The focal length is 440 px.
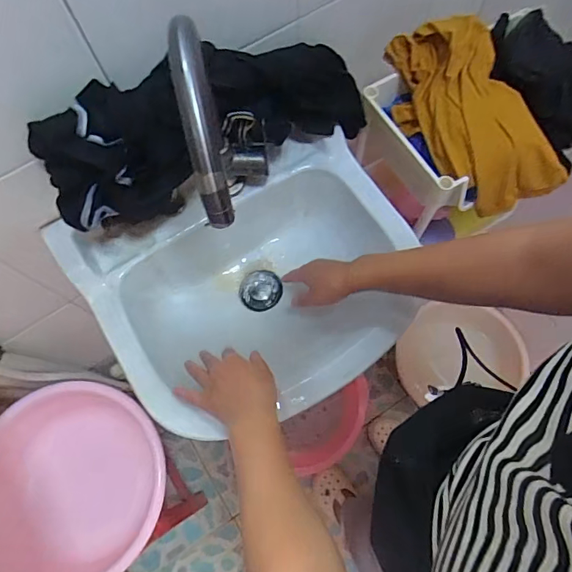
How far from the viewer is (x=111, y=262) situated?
64.6 centimetres

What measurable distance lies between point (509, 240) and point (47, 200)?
0.573m

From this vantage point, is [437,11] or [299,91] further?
[437,11]

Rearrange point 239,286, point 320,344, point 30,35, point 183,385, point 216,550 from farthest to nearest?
1. point 216,550
2. point 239,286
3. point 320,344
4. point 183,385
5. point 30,35

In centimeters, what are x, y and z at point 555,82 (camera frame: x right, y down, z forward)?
(41.8, -31.6, 68.6)

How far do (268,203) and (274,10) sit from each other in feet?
0.924

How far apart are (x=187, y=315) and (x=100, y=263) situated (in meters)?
0.150

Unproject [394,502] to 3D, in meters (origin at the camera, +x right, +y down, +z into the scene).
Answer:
(0.116, 0.231, 0.472)

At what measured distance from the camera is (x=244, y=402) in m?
0.482

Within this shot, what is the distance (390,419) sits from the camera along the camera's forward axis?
1417 millimetres

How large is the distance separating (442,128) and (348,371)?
389mm

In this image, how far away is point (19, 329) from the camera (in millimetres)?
803

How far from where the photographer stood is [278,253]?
0.778 meters

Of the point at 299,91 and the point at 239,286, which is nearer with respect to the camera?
the point at 299,91

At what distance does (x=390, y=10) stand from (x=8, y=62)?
0.581m

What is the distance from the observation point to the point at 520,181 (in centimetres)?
67.5

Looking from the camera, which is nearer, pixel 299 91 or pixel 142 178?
pixel 142 178

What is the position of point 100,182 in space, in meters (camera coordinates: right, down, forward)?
(-0.204, -0.114, 0.487)

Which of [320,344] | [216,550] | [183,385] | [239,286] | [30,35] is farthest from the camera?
[216,550]

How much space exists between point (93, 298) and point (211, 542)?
1.013m

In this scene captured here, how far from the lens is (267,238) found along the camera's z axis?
2.550ft

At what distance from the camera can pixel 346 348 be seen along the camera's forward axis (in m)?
0.625

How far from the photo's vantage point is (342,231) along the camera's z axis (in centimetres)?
72.6
